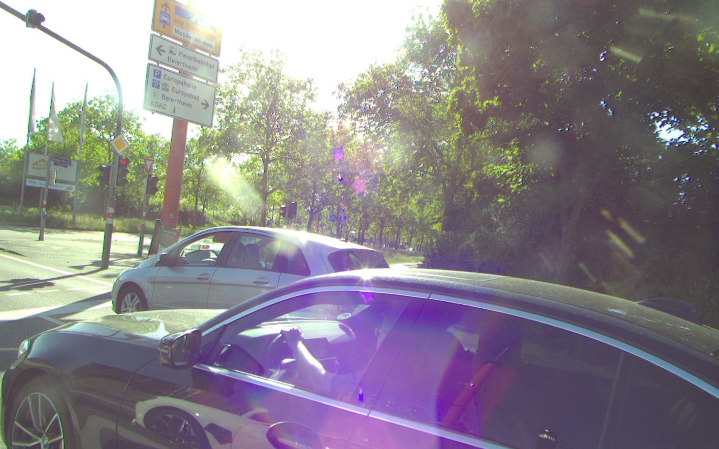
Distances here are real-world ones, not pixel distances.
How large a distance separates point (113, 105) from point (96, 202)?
40.7 m

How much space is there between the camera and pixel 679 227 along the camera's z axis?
578 inches

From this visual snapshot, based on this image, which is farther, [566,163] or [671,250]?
[671,250]

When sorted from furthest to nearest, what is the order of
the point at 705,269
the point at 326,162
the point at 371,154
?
the point at 326,162 → the point at 371,154 → the point at 705,269

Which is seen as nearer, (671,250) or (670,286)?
(670,286)

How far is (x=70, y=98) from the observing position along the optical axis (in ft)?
127

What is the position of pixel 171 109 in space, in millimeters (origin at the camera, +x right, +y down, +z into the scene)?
(-4946, -2894, 12883)

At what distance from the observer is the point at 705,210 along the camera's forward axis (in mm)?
15051

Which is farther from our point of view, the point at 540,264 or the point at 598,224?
the point at 598,224

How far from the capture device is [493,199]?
620 inches

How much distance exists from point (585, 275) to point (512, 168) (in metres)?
3.61

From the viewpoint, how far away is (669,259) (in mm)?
12967

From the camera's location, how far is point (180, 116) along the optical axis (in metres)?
13.1

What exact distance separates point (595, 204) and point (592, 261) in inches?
67.2

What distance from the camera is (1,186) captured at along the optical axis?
59639mm

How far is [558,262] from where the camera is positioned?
1450 centimetres

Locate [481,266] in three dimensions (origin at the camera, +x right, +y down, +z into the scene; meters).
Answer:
(3.82, 1.27, 15.51)

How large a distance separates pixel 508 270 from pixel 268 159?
79.9 feet

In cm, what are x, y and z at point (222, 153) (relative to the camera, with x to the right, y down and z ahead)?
(-1123, -556, 3995)

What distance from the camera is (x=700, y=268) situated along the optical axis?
1258 cm

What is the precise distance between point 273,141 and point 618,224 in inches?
1021

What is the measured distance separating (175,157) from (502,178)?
151 feet

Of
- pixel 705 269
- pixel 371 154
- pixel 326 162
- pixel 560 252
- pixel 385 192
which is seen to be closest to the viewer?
pixel 705 269
